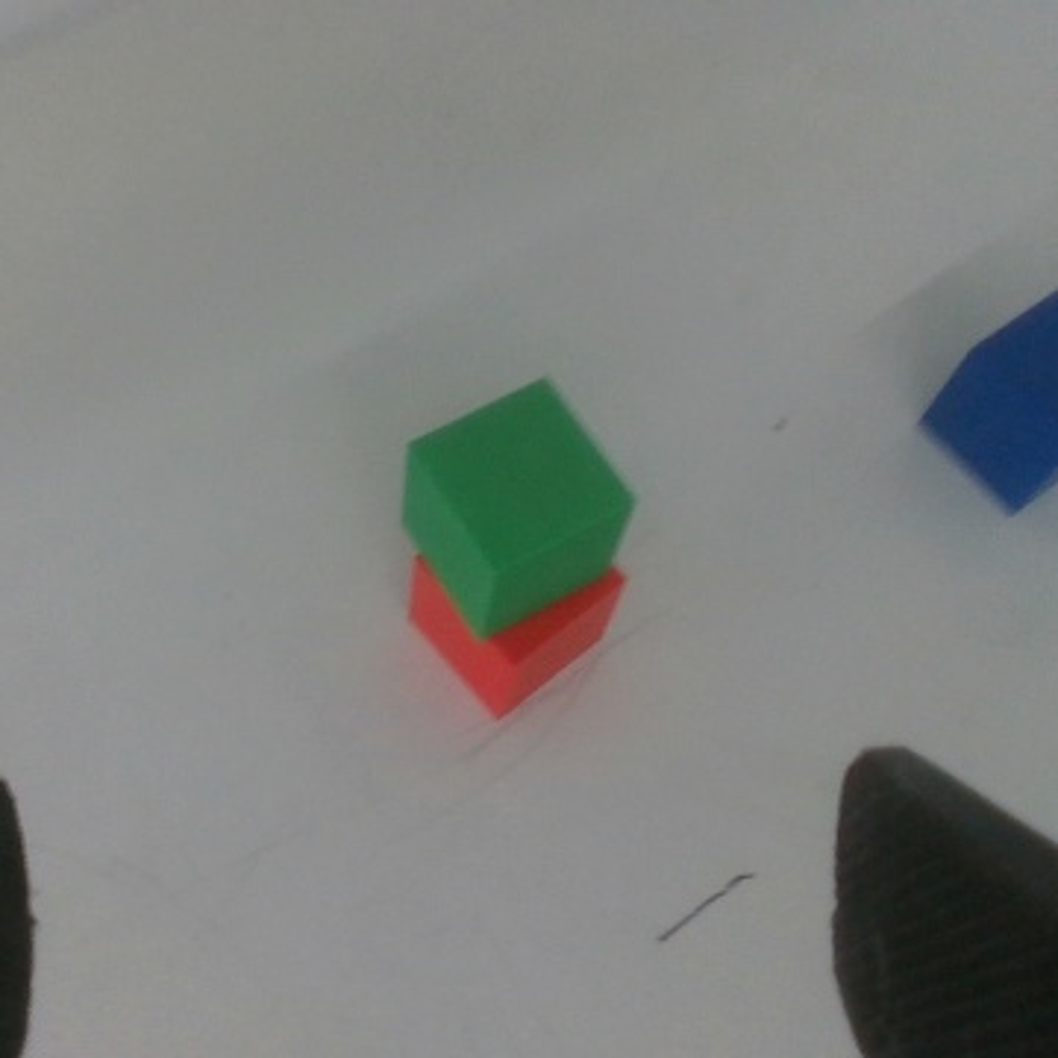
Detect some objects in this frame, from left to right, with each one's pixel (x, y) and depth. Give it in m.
1. red cube: [506, 668]; 0.419 m
2. green cube: [509, 504]; 0.376 m

